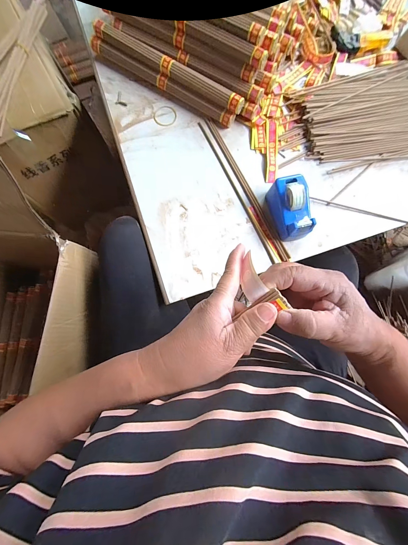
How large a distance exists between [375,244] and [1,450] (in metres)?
1.08

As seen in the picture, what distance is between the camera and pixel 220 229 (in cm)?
41.9

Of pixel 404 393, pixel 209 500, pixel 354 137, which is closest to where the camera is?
pixel 209 500

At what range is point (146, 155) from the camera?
1.434 feet

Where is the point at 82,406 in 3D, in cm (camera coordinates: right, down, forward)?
(-9.9, 10.9, 18.9)

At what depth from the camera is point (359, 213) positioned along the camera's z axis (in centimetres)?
43.0

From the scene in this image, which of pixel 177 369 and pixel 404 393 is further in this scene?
pixel 404 393

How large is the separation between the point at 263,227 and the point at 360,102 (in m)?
0.32

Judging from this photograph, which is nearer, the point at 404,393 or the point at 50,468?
the point at 50,468

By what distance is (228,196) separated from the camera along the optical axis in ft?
1.42

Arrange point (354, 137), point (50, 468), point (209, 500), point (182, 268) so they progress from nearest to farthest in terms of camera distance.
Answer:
point (209, 500) < point (50, 468) < point (182, 268) < point (354, 137)

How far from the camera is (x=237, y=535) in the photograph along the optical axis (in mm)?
112

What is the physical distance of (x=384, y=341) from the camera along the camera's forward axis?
0.675 ft

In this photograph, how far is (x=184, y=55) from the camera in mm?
433

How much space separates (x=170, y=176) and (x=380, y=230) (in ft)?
1.29

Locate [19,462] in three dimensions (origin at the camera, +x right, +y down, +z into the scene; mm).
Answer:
(-145, 149, 183)

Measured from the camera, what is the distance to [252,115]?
44.5 cm

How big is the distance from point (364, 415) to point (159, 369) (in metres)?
0.16

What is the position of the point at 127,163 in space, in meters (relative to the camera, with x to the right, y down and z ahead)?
(-0.142, -0.201, 0.433)

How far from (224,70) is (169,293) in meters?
0.42

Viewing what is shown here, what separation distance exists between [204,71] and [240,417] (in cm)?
55.2

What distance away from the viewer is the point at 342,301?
0.631 feet

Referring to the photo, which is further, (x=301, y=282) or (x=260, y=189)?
(x=260, y=189)
